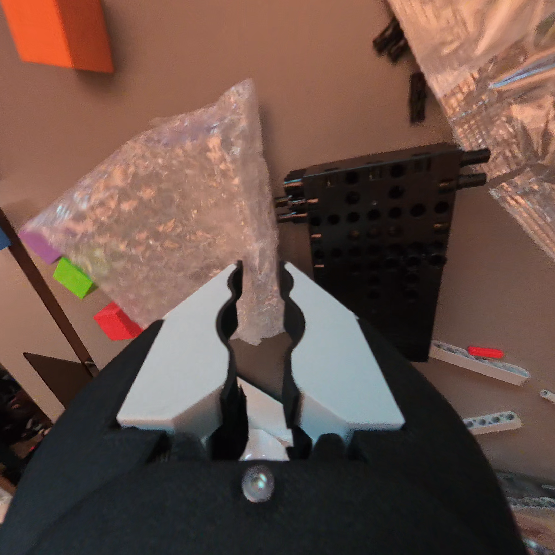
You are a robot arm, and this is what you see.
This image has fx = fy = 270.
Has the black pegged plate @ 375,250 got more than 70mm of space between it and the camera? yes
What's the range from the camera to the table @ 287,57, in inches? 4.6in
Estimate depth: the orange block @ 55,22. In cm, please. 10.6cm
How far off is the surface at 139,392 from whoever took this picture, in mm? 65mm
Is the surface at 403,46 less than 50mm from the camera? no
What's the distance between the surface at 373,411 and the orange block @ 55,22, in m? 0.174m
